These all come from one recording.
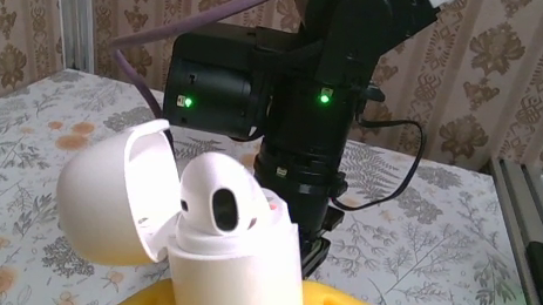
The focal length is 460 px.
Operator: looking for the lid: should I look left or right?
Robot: left
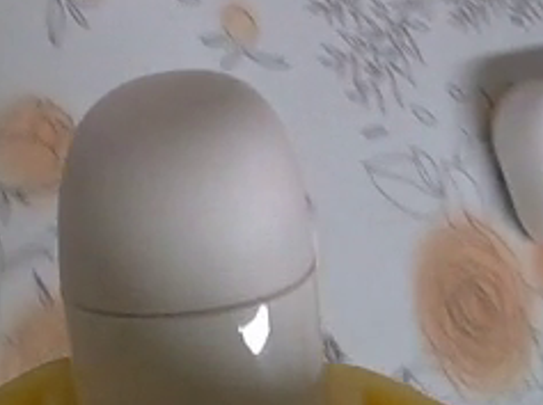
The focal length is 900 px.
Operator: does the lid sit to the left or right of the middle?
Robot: left
